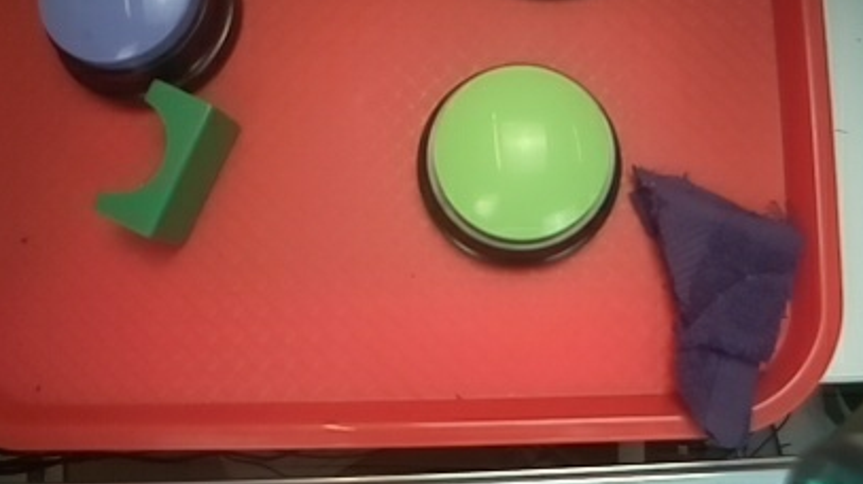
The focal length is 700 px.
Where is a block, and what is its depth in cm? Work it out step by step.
Location: (166, 164)
Endpoints: (135, 231), (200, 98)
Apparent size = √((200 - 135)² + (231 - 98)²) = 148 px
Actual size ≈ 5.9 cm
Depth = focal length × actual size / apparent size = 700 × 5.9 / 148 = 27.9 cm
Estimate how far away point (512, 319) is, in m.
0.299
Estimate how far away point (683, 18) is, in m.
0.312
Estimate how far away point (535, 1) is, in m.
0.310
